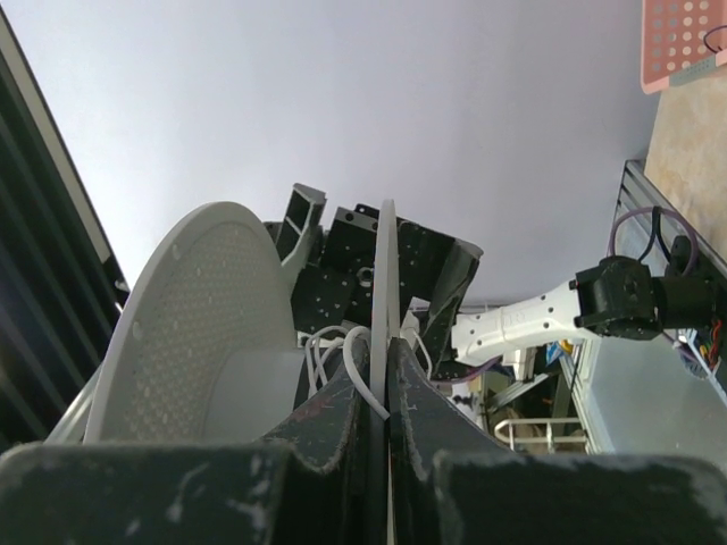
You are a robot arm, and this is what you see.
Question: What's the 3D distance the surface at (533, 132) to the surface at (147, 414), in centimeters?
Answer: 75.0 cm

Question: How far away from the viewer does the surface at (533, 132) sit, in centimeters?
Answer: 75.6 cm

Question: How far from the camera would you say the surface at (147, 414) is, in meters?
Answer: 0.131 m

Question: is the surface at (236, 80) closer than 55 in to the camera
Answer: Yes

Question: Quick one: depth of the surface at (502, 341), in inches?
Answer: 24.4 in

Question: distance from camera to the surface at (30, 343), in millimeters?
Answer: 2120 mm

